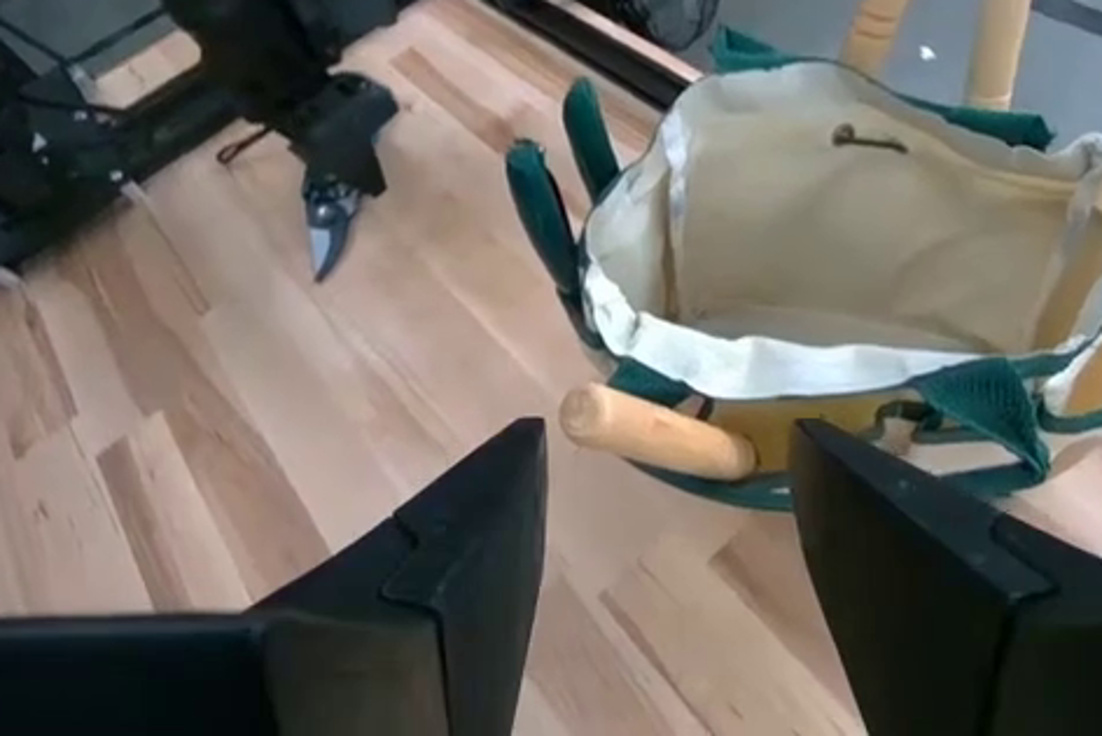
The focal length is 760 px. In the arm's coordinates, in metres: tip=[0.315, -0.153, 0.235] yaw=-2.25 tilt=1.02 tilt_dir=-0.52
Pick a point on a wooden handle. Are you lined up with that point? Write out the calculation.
Wooden handle: pixel (612, 421)
Spot straight below the gripper: (794, 723)
Error right in the image ~ -0.027 m
Error up in the image ~ 0.043 m
Image right, in the arm's axes = (cos(yaw), sin(yaw)) = (cos(-2.25), sin(-2.25)) = (-0.628, -0.778)
Image up, in the arm's axes = (-sin(yaw), cos(yaw)) = (0.778, -0.628)
Move = error right * image right + error up * image up = -0.027 * (-0.628, -0.778) + 0.043 * (0.778, -0.628) = (0.050, -0.006) m
Target = tip + move = (0.315, -0.153) + (0.050, -0.006) = (0.365, -0.159) m
Length of the move = sqrt(0.050**2 + (-0.006)**2) = 0.050 m
Lined up (within 0.02 m)? 0.050 >= 0.02, so no
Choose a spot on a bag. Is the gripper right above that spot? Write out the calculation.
Bag: pixel (862, 267)
Spot straight below the gripper: (794, 723)
Error right in the image ~ 0.060 m
Error up in the image ~ 0.180 m
Image right, in the arm's axes = (cos(yaw), sin(yaw)) = (cos(-2.25), sin(-2.25)) = (-0.628, -0.778)
Image up, in the arm's axes = (-sin(yaw), cos(yaw)) = (0.778, -0.628)
Move = error right * image right + error up * image up = 0.060 * (-0.628, -0.778) + 0.180 * (0.778, -0.628) = (0.102, -0.160) m
Target = tip + move = (0.315, -0.153) + (0.102, -0.160) = (0.417, -0.313) m
Length of the move = sqrt(0.102**2 + (-0.160)**2) = 0.190 m
Lined up (within 0.02 m)? 0.190 >= 0.02, so no
